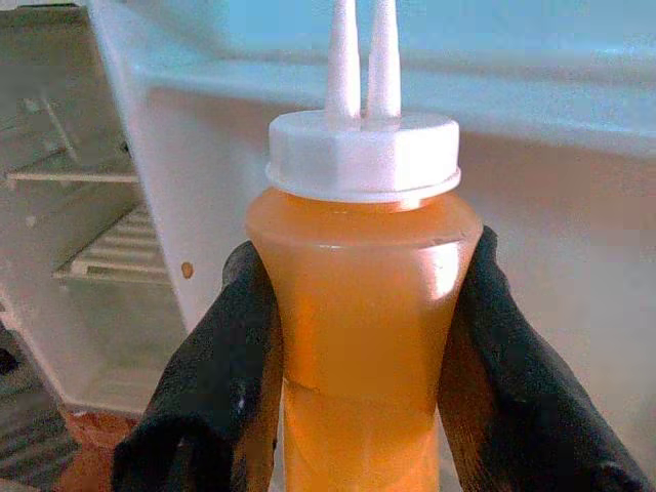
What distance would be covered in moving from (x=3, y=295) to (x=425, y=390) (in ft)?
2.298

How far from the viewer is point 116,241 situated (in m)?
0.687

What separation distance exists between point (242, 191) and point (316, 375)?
0.790 ft

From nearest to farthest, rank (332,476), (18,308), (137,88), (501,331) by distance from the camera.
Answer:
1. (501,331)
2. (332,476)
3. (137,88)
4. (18,308)

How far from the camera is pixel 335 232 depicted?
6.4cm

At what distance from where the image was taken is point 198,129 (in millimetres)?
268

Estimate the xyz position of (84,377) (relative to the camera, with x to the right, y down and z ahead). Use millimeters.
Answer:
(-432, 239, 729)

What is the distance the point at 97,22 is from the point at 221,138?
0.303 ft

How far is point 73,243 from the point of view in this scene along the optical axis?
0.684 meters

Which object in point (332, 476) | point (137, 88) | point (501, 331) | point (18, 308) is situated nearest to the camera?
point (501, 331)

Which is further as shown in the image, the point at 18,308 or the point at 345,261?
the point at 18,308

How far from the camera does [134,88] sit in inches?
9.29

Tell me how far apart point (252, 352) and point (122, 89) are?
0.743 ft

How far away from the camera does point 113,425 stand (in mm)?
769

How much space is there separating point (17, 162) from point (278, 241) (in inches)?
27.19

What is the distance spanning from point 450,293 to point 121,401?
80.2cm

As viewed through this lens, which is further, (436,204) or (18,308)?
(18,308)

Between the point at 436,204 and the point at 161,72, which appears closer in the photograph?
the point at 436,204

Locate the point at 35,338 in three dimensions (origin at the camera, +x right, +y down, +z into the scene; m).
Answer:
(-0.454, 0.149, 0.638)

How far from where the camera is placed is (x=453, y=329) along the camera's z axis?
0.237 feet

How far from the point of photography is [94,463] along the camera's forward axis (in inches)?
32.09

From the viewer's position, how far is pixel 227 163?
29.0cm

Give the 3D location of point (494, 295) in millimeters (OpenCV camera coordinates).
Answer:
(27, 9, 66)
